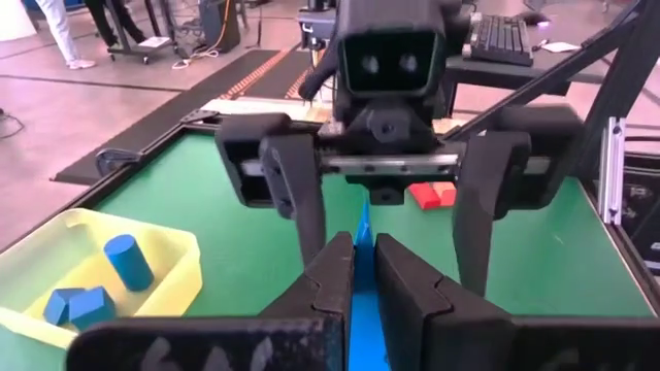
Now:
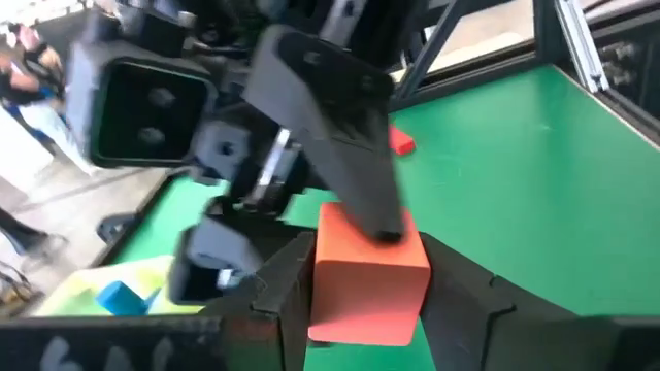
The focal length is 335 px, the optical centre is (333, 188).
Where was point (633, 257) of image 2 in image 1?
out of view
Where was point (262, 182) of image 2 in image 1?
hidden
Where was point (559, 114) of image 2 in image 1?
[572, 232]
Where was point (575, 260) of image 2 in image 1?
out of view
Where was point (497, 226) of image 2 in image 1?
hidden
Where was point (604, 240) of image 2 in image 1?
out of view
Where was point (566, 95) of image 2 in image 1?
[583, 216]
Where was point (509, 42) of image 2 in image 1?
hidden
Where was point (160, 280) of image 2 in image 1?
[166, 251]
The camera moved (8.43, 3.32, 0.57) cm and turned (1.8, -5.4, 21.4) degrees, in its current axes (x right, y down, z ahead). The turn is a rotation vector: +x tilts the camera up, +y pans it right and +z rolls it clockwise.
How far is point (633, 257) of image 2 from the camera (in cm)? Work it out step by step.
In image 1: out of view, so can't triangulate
Estimated depth ≈ 24.6 cm
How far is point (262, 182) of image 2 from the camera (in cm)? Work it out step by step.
In image 1: hidden, so can't triangulate
Estimated depth ≈ 16.3 cm
